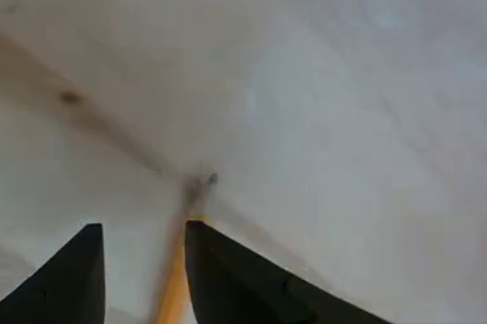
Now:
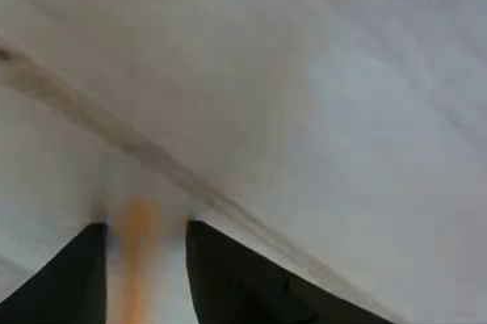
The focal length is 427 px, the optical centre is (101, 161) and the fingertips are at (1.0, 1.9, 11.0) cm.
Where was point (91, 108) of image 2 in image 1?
[140, 143]
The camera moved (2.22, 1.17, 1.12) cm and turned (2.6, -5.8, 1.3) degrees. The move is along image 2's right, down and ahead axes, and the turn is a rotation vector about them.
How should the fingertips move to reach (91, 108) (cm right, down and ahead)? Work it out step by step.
Match in image 1: (140, 143)
Lens distortion: small
With the camera's turn undone = (140, 143) rotated by (-2.6, 5.8, -1.3) degrees = (184, 161)
Parallax in x = 184 - 91 = 93 px
Pixels from centre = 184 - 101 = 83 px
Depth = (focal length × move right - pixels from centre × move ahead) / parallax = (427 × 2.22 - 83 × 1.12) / 93 = (947.94 - 92.96) / 93 = 854.98 / 93 = 9.2 cm
Right of the camera = (x - centre x) × depth / focal length = (91 - 101) × 9.2 / 427 = -0.2 cm
Down from the camera = (y - centre y) × depth / focal length = (108 - 161) × 9.2 / 427 = -1.1 cm
From the fingertips = (right, down, depth) - fingertips = (-0.2, -1.1, 9.2) - (1.0, 1.9, 11.0) = (-1.2, -3.0, -1.8) cm
Would the fingertips close on that exact spot? no
